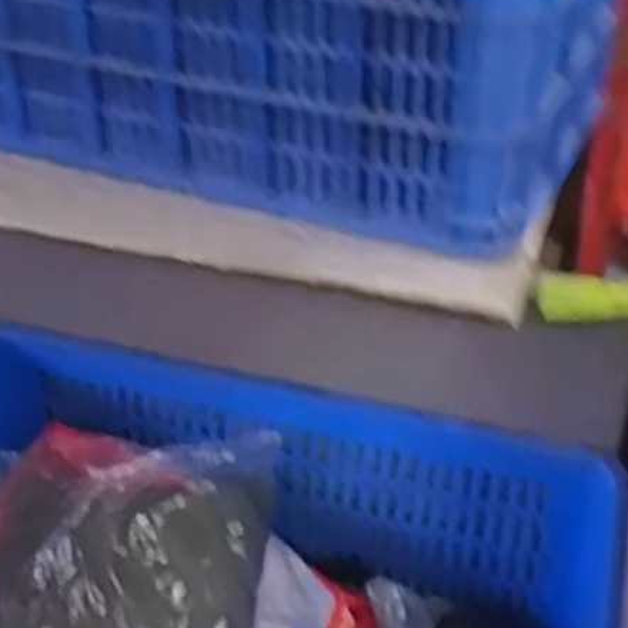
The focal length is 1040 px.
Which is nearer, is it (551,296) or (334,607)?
(551,296)

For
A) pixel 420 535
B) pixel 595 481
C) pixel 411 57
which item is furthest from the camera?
pixel 420 535

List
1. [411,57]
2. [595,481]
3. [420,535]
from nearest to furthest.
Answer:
[411,57], [595,481], [420,535]

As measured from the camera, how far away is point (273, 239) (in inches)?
31.44

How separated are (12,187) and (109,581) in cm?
32.8

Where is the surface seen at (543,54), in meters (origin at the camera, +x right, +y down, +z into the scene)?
(0.165, -0.186, 0.733)

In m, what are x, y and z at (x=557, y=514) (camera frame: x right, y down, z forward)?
(0.202, 0.165, 0.867)

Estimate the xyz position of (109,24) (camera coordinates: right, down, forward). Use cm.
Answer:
(-16.4, -23.2, 83.3)

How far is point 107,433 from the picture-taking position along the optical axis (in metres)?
0.983

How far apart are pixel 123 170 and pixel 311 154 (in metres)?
0.177

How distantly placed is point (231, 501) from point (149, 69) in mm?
373

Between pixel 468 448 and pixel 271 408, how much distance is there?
170mm

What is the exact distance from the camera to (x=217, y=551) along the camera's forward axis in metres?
0.856

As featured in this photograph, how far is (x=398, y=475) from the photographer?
0.903 metres

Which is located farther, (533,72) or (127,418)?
(127,418)

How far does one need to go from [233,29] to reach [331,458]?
0.368m

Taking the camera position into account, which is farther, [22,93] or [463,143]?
[22,93]

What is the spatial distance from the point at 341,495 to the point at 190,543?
146 mm

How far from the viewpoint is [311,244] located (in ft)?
2.634

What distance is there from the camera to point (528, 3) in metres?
0.710

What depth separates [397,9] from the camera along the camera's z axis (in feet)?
2.336

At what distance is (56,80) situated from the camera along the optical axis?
883 mm

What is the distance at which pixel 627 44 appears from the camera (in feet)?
2.070
